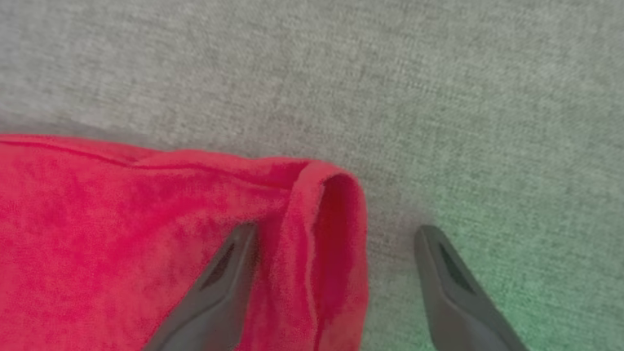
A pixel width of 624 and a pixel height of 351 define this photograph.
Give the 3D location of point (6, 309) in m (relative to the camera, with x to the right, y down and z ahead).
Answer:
(-0.074, 0.033, 0.100)

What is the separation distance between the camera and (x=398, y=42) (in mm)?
107

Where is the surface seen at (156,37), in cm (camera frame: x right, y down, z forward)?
(-4.2, -3.7, 11.0)

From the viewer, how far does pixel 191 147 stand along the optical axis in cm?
10.6

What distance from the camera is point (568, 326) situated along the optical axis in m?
0.10

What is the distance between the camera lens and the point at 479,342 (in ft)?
0.23

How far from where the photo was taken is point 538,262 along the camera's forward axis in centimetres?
10.0

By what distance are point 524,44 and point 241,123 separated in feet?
0.26

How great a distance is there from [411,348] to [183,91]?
0.290 feet

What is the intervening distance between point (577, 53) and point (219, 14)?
98 mm

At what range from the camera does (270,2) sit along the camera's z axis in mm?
110

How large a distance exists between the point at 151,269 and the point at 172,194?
0.02 meters

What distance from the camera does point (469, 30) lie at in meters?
0.11

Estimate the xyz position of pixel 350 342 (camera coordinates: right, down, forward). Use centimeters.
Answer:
(0.9, 4.0, 9.7)

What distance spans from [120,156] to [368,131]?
0.06m

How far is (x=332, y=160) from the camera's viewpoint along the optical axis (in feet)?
0.34

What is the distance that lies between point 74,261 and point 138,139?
3.4 centimetres

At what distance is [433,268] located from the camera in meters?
0.09
